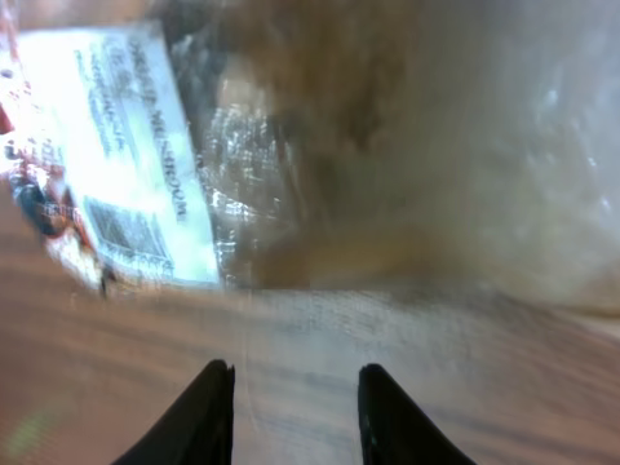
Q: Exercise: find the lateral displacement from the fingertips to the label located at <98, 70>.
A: It's 1.3 inches left.
